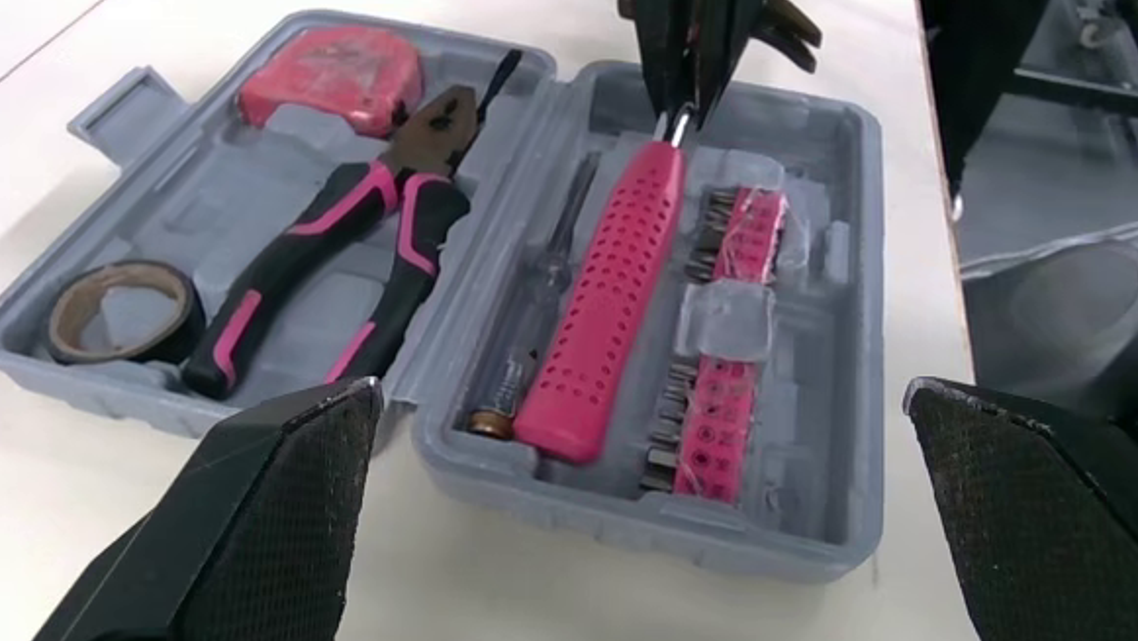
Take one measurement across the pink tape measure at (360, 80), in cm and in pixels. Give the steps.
Actual size ≈ 6.3 cm
Edges: (257, 70), (423, 86)
Size in pixels = √((423 − 257)² + (86 − 70)²) = 167 px
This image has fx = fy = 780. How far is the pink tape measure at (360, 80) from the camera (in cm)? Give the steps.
Distance = focal length × actual size / size in pixels = 780 × 6.3 / 167 = 29.4 cm
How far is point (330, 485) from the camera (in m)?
0.084
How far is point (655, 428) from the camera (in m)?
0.215
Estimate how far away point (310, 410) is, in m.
0.082
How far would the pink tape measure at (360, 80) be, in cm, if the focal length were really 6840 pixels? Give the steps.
Distance = focal length × actual size / size in pixels = 6840 × 6.3 / 167 = 258.0 cm
